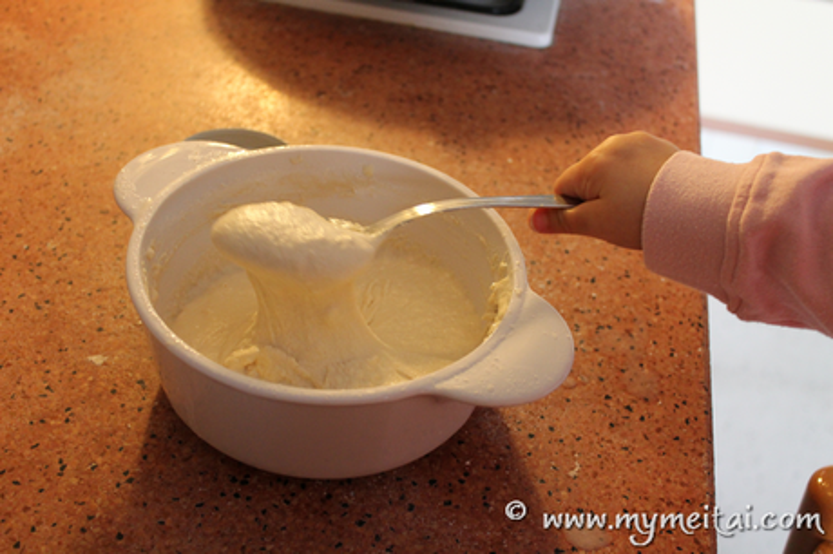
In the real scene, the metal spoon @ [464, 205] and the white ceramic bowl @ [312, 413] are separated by 158 millimetres, point to point.
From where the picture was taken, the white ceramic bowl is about 454 millimetres away.
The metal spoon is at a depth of 550 millimetres.
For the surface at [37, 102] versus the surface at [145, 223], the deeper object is the surface at [37, 102].
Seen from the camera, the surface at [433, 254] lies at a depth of 632 millimetres.
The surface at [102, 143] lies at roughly 704 millimetres from the camera.
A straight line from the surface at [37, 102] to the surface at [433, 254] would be 321 millimetres long.
